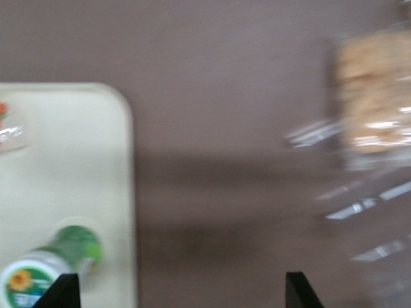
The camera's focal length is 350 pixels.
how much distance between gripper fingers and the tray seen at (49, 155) The tray seen at (49, 155) is 241 millimeters away.
